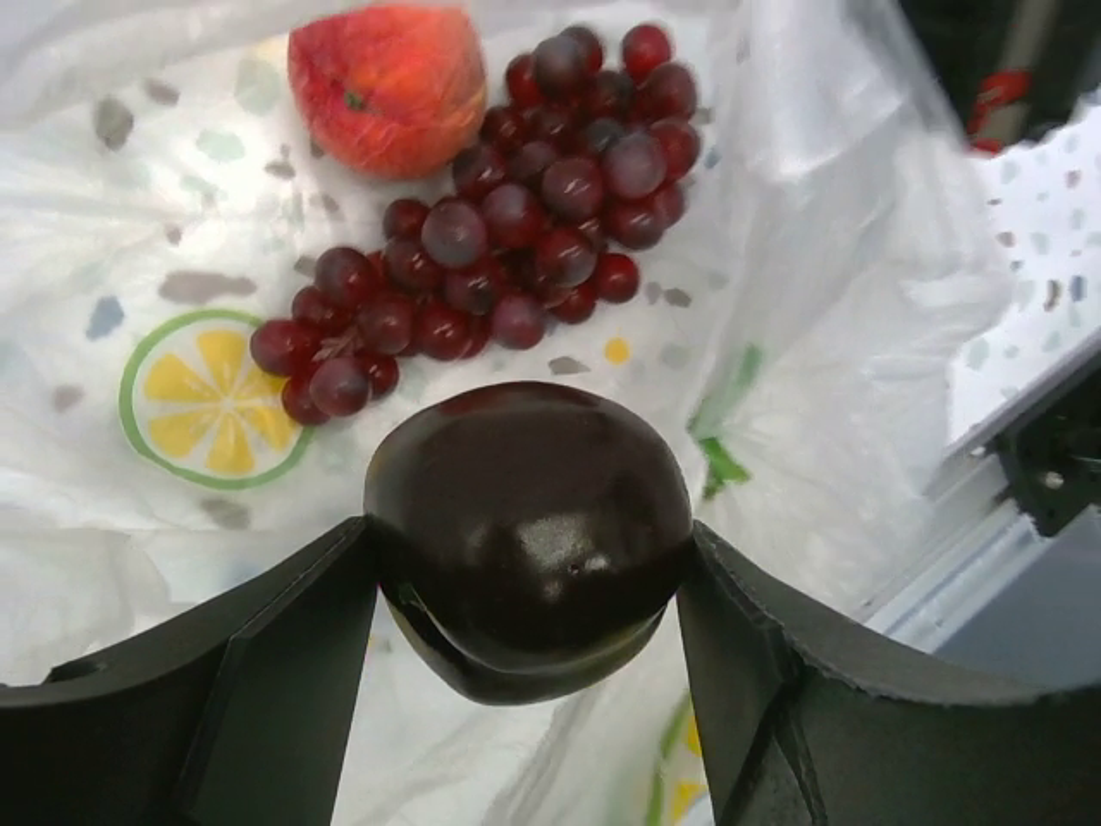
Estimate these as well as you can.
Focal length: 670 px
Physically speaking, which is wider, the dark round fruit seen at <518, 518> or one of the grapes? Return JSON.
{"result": "dark round fruit"}
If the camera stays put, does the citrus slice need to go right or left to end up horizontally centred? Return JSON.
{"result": "right"}
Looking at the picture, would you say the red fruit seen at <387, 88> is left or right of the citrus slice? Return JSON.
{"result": "right"}
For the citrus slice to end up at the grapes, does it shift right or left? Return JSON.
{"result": "right"}
